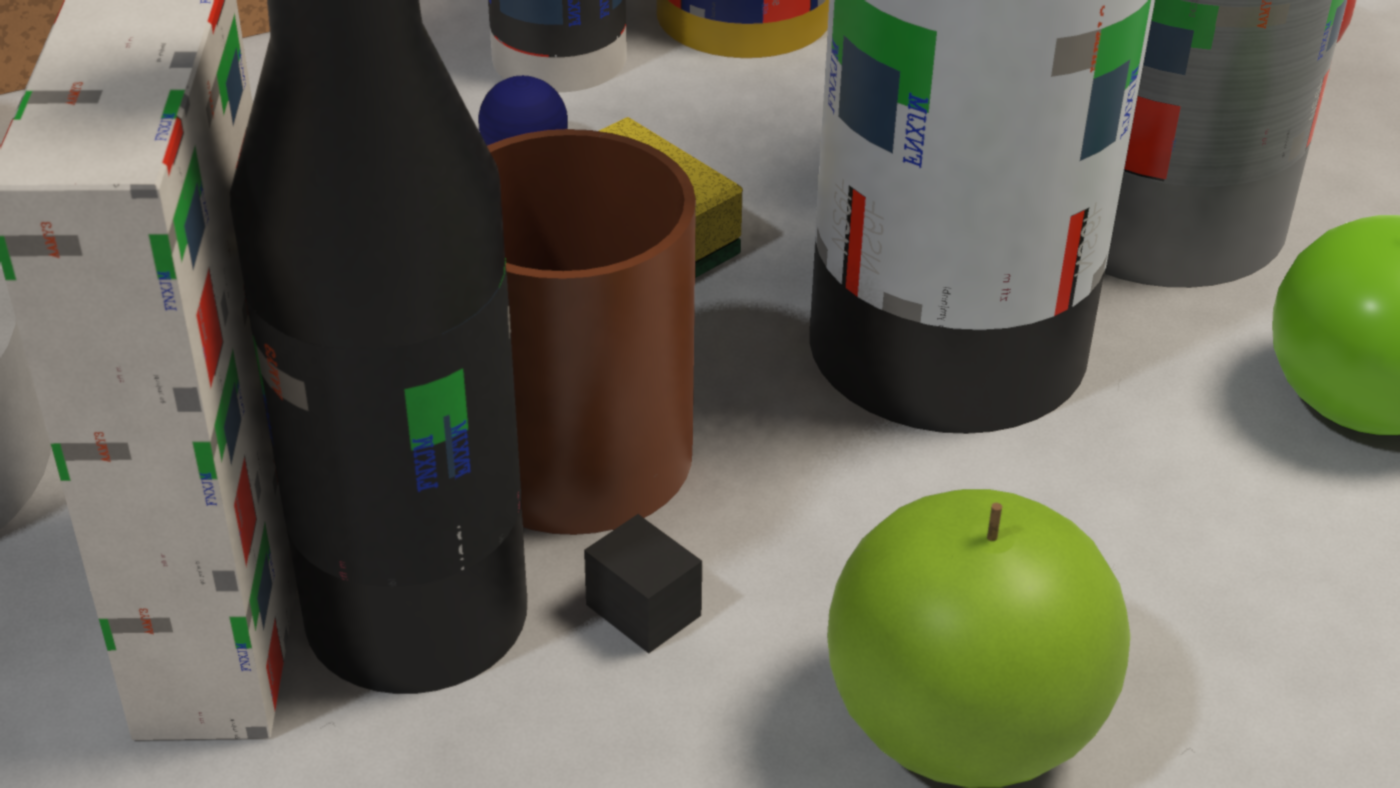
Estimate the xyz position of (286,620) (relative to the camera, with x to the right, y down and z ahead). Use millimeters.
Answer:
(-109, 60, 516)

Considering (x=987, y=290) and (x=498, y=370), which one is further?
(x=987, y=290)

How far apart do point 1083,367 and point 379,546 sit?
23.7 centimetres

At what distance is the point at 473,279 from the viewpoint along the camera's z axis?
0.434 metres

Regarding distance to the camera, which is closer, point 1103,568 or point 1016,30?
point 1103,568

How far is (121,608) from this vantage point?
460mm

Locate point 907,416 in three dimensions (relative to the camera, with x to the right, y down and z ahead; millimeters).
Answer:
(62, 7, 584)

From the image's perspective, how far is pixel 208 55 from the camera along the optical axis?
42.9cm

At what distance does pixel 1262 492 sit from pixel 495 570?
227 millimetres

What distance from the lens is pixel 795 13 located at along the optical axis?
74.1 centimetres

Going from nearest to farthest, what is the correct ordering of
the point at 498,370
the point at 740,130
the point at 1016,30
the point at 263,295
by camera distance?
the point at 263,295 < the point at 498,370 < the point at 1016,30 < the point at 740,130

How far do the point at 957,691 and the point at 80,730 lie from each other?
0.222m

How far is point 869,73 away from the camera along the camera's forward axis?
0.523 metres

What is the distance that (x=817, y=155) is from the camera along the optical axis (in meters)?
0.697

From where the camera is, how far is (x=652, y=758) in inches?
19.29

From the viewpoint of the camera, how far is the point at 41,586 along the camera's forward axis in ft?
1.747

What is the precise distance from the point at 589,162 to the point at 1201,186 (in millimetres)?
200
